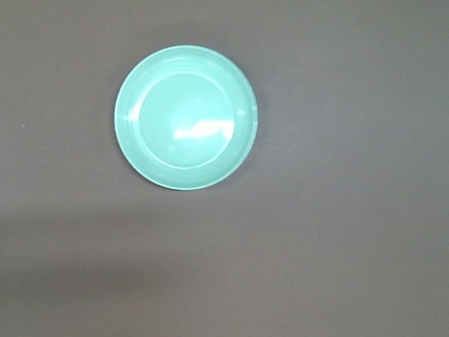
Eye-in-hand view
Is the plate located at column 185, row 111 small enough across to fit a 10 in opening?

Yes.

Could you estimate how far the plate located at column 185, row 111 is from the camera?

56.7 cm.

